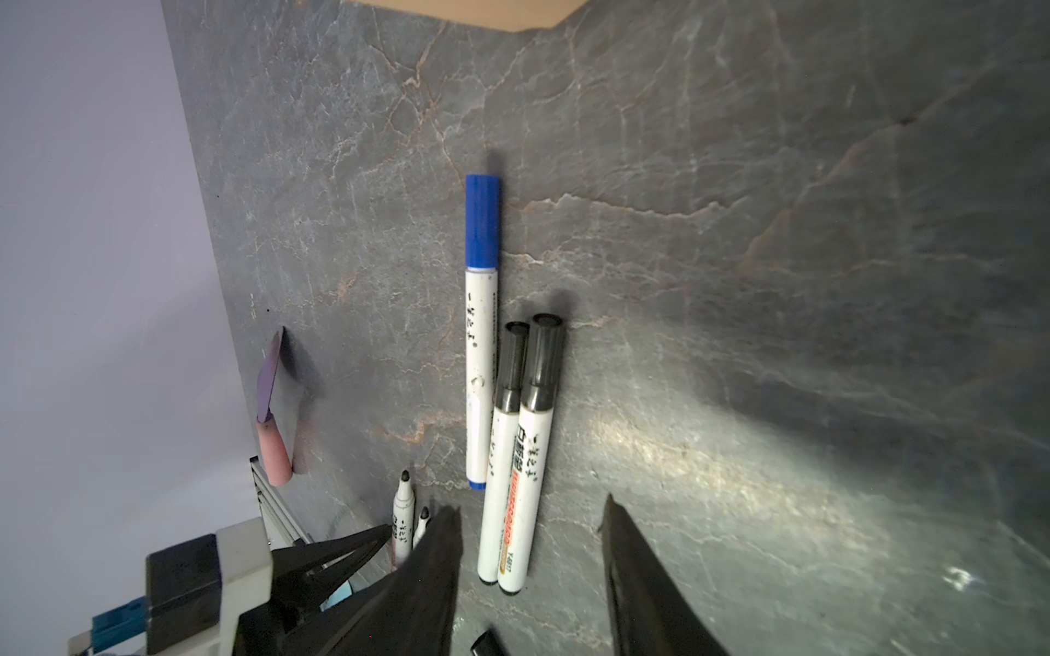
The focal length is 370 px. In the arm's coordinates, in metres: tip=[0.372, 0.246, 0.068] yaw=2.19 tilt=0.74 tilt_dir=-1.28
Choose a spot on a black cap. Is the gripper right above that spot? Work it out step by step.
Black cap: at (548, 326)
Spot straight below the gripper: (623, 434)
Error right in the image ≈ -0.026 m
Error up in the image ≈ 0.036 m
Image right, in the arm's axes = (cos(yaw), sin(yaw)) = (cos(2.19), sin(2.19)) = (-0.580, 0.814)
Image up, in the arm's axes = (-sin(yaw), cos(yaw)) = (-0.814, -0.580)
Move = error right × image right + error up × image up = -0.026 × (-0.580, 0.814) + 0.036 × (-0.814, -0.580) = (-0.014, -0.042) m
Goal = tip + move = (0.372, 0.246) + (-0.014, -0.042) = (0.358, 0.204) m
Length of the move = √((-0.014)² + (-0.042)²) = 0.044 m
Lined up (within 0.02 m)? 0.044 ≥ 0.02, so no
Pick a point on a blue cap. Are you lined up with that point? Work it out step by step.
Blue cap: at (483, 185)
Spot straight below the gripper: (623, 434)
Error right in the image ≈ -0.058 m
Error up in the image ≈ 0.083 m
Image right, in the arm's axes = (cos(yaw), sin(yaw)) = (cos(2.19), sin(2.19)) = (-0.580, 0.814)
Image up, in the arm's axes = (-sin(yaw), cos(yaw)) = (-0.814, -0.580)
Move = error right × image right + error up × image up = -0.058 × (-0.580, 0.814) + 0.083 × (-0.814, -0.580) = (-0.034, -0.095) m
Goal = tip + move = (0.372, 0.246) + (-0.034, -0.095) = (0.338, 0.151) m
Length of the move = √((-0.034)² + (-0.095)²) = 0.101 m
Lined up (within 0.02 m)? 0.101 ≥ 0.02, so no
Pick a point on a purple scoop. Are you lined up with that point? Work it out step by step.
Purple scoop: at (267, 372)
Spot straight below the gripper: (623, 434)
Error right in the image ≈ -0.379 m
Error up in the image ≈ -0.072 m (as if seen from straight overhead; perspective puts the point's pixel above the landing spot)
Image right, in the arm's axes = (cos(yaw), sin(yaw)) = (cos(2.19), sin(2.19)) = (-0.580, 0.814)
Image up, in the arm's axes = (-sin(yaw), cos(yaw)) = (-0.814, -0.580)
Move = error right × image right + error up × image up = -0.379 × (-0.580, 0.814) + (-0.072) × (-0.814, -0.580) = (0.278, -0.267) m
Goal = tip + move = (0.372, 0.246) + (0.278, -0.267) = (0.650, -0.021) m
Length of the move = √(0.278² + (-0.267)²) = 0.385 m
Lined up (within 0.02 m)? 0.385 ≥ 0.02, so no
